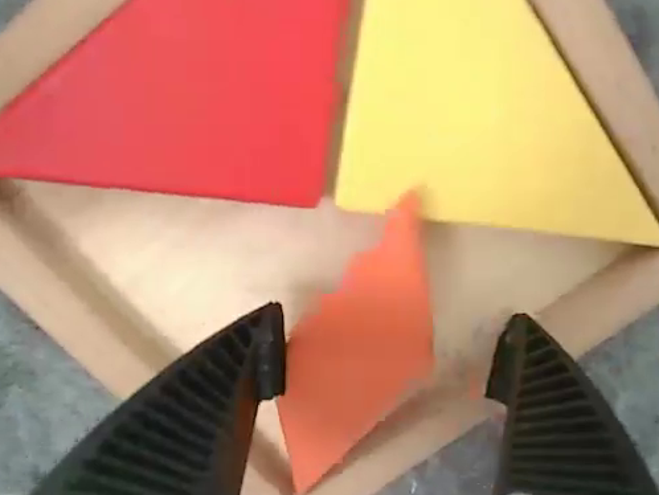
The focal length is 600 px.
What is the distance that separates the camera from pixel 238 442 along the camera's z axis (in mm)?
100

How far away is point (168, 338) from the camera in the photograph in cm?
13.2

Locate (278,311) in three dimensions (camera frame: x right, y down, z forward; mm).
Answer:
(-10, 13, 122)

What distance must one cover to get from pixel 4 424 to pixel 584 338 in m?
0.13

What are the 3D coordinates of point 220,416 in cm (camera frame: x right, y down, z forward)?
(-1.7, 2.7, 9.6)

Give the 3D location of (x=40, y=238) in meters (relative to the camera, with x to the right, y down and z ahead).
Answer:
(-0.058, -0.002, 0.121)

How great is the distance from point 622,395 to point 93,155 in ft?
0.43

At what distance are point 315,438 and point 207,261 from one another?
0.147 ft

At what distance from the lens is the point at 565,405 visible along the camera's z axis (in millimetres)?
95

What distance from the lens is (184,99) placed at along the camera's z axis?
0.353 feet

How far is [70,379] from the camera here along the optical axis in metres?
0.14

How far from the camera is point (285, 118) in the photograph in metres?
0.11

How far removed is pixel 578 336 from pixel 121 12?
111 mm

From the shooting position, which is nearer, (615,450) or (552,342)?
(615,450)

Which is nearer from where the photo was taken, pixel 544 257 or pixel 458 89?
pixel 458 89

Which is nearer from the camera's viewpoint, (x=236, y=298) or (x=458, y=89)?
(x=458, y=89)

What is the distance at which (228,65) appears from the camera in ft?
0.35

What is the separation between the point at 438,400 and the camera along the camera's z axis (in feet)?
0.45

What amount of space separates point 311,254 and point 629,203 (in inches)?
2.56

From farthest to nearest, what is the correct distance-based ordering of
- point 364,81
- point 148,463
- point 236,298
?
1. point 236,298
2. point 364,81
3. point 148,463

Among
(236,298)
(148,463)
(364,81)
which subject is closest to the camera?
(148,463)

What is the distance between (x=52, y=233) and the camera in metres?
0.12
